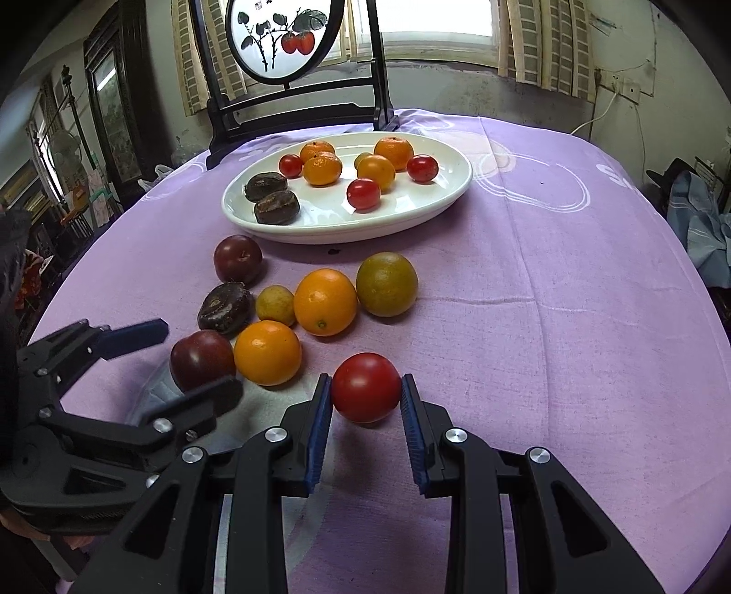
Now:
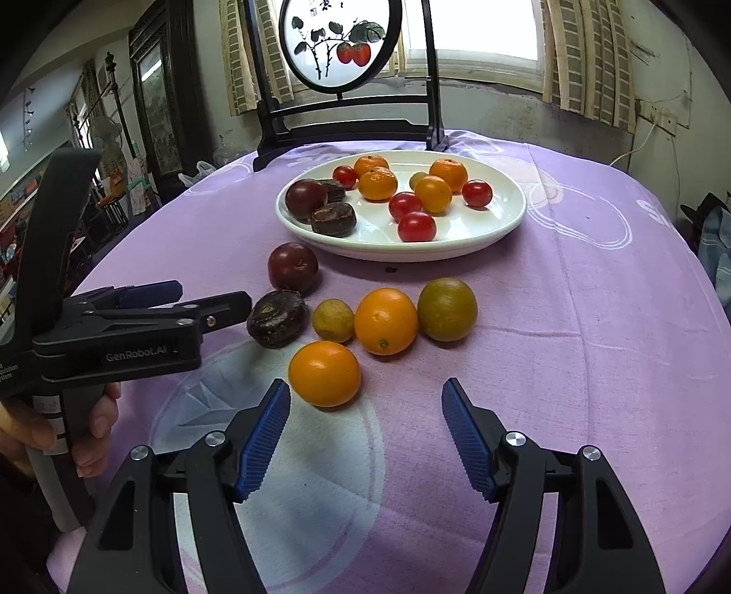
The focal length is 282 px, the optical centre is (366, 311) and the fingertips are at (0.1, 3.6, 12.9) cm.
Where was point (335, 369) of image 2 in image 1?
[274, 348]
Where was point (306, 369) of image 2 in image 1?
[248, 350]
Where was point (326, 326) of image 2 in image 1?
[268, 313]
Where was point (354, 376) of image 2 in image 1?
[295, 355]
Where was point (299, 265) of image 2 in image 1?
[243, 256]
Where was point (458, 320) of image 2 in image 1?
[395, 294]
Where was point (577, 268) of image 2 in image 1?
[530, 233]
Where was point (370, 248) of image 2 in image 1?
[311, 231]
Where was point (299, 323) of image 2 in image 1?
[245, 313]
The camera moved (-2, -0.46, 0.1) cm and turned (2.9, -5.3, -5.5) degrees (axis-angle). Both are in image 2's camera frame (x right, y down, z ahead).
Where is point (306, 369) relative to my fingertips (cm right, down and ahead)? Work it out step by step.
In image 1: (248, 350)
Lens distortion: too large to triangulate
Estimated depth ≈ 13.4 cm
Right of the camera ≈ -2.9 cm
Down from the camera ≈ 2.9 cm
From the fingertips = (right, down, depth) - fingertips = (-2.9, 2.9, 13.4) - (0.1, 3.6, 12.9) = (-3.0, -0.7, 0.5) cm
Between the fingers? maybe
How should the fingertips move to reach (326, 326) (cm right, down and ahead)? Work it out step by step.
In image 1: (268, 313)
Lens distortion: too large to triangulate
Estimated depth ≈ 16.3 cm
Right of the camera = (x - centre x) × depth / focal length = (326 - 366) × 16.3 / 282 = -2.3 cm
Down from the camera = (y - centre y) × depth / focal length = (326 - 311) × 16.3 / 282 = 0.9 cm
From the fingertips = (right, down, depth) - fingertips = (-2.3, 0.9, 16.3) - (0.1, 3.6, 12.9) = (-2.4, -2.7, 3.4) cm
Between the fingers? no
